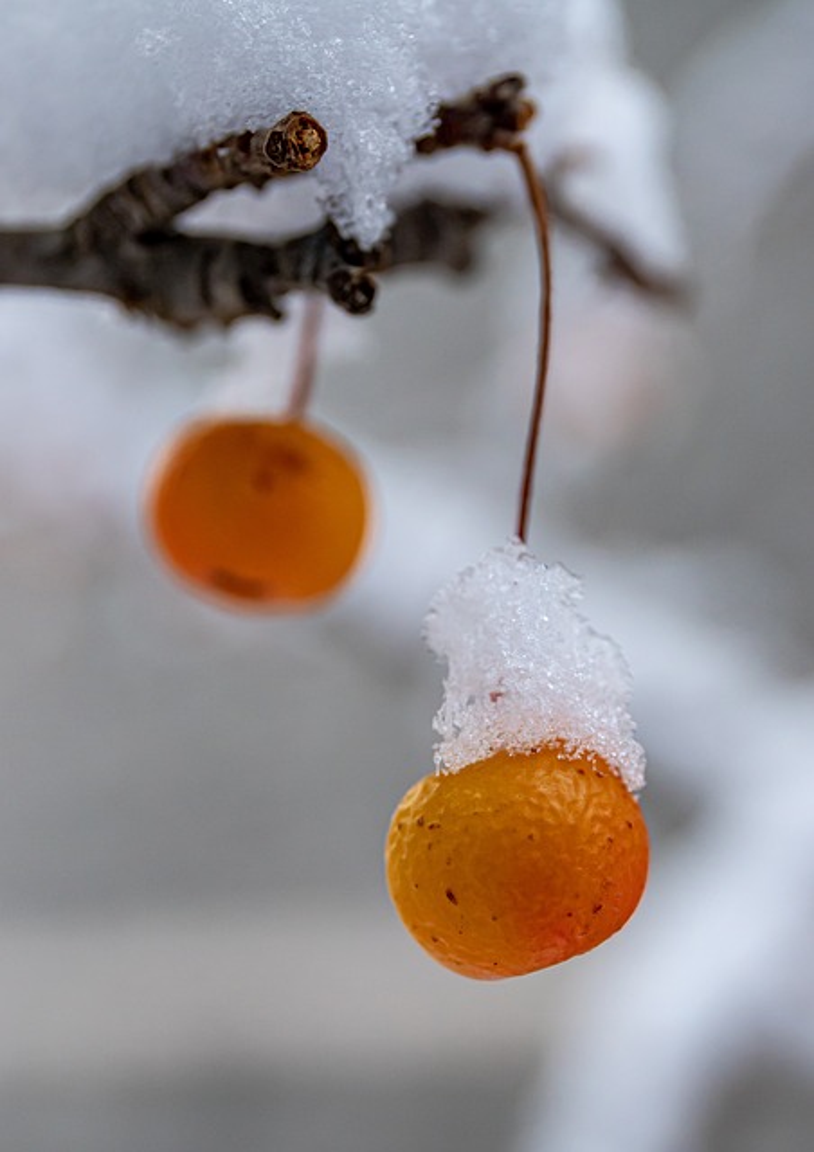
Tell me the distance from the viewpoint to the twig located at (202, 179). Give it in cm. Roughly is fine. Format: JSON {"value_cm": 9}
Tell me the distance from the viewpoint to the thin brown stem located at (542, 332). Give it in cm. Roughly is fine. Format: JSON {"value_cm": 10}
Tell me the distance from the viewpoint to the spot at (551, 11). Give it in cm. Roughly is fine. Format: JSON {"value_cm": 10}
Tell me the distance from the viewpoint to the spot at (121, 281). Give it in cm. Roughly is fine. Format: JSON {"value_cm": 10}
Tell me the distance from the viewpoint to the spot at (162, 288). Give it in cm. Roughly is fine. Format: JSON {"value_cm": 10}
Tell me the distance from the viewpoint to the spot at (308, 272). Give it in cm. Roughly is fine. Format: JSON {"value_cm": 9}
